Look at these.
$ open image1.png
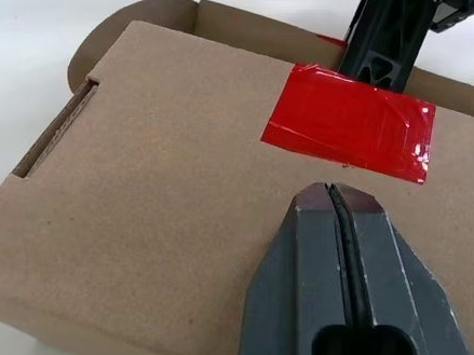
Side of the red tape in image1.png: right.
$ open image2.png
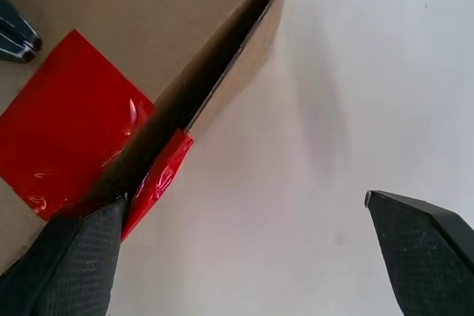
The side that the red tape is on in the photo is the left.
